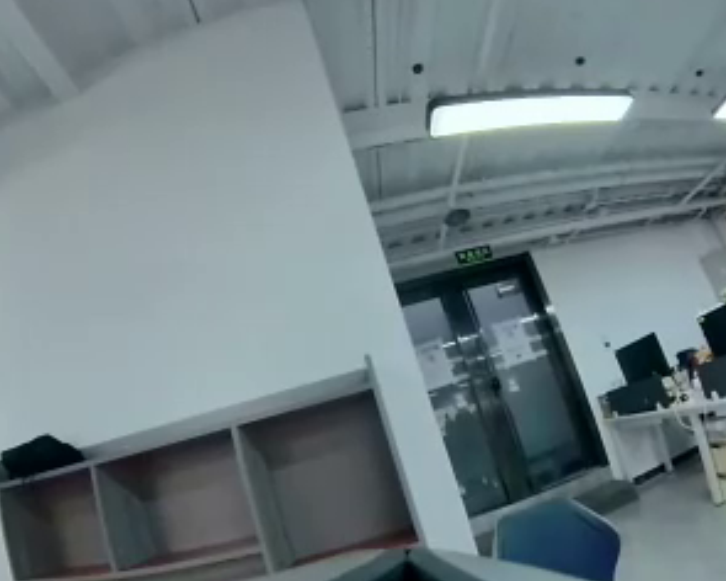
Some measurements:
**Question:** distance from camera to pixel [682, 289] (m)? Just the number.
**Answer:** 3.21

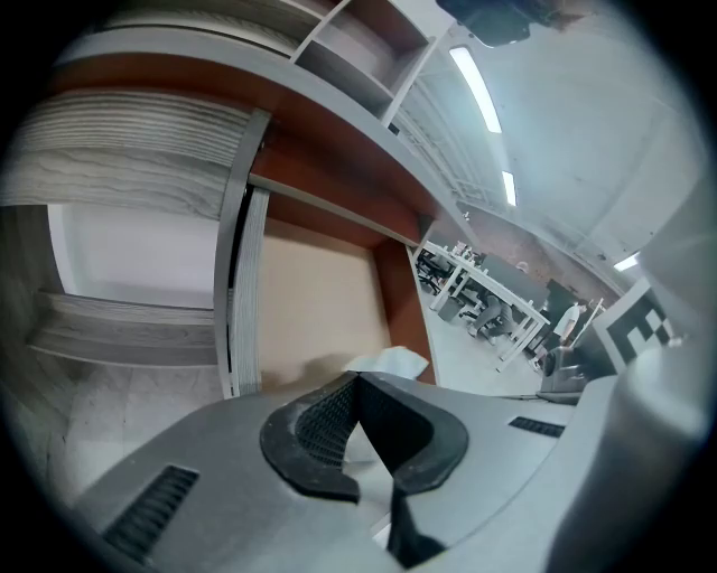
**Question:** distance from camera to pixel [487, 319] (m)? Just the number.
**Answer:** 1.92

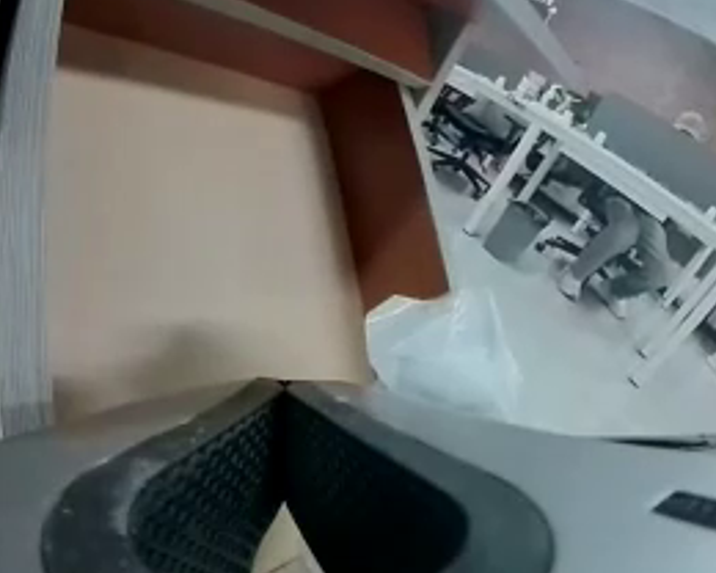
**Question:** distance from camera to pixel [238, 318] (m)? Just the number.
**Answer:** 0.17

